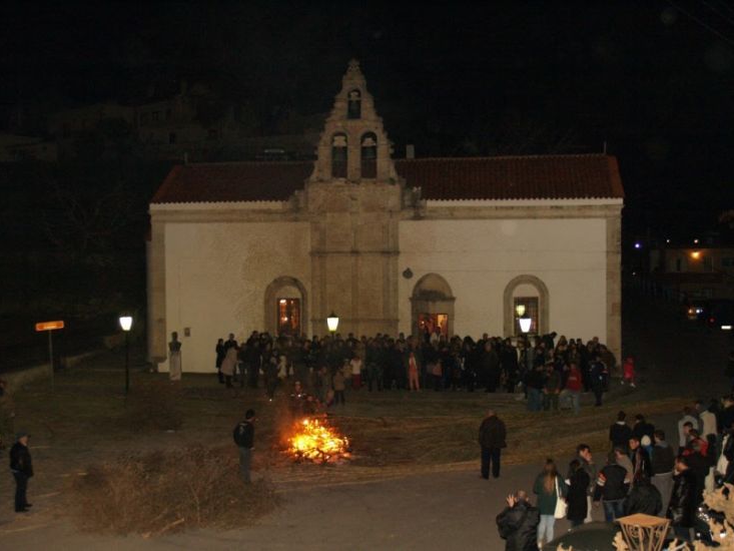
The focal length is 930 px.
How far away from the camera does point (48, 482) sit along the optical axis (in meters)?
16.2

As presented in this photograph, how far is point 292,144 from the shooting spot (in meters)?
65.6

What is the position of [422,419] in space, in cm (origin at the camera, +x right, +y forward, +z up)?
(123, 2091, -322)

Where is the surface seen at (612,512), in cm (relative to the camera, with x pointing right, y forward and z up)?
(325, 1237, -314)

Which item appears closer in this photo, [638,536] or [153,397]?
[638,536]

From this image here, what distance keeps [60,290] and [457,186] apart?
75.0ft

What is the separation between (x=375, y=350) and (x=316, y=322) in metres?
4.07

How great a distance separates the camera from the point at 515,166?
99.3ft

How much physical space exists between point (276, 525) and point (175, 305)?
1729cm

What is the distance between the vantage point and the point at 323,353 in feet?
82.6

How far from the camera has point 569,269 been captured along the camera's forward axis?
92.3 ft

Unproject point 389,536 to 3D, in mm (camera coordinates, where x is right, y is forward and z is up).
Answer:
(306, 12977, -3626)

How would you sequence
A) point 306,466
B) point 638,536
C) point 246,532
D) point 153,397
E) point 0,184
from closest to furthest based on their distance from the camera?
point 638,536
point 246,532
point 306,466
point 153,397
point 0,184

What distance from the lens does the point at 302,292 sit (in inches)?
1164

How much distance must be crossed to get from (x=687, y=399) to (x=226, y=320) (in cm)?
1473

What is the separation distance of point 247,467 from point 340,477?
1.76 m

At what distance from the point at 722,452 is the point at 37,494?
36.4ft

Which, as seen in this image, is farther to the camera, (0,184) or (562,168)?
(0,184)

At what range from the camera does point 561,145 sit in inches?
2096

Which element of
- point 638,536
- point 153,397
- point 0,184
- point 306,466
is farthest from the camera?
point 0,184

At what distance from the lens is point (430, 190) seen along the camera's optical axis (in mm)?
29422

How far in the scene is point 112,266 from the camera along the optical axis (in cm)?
4688

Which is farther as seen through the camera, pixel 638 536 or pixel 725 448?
pixel 725 448
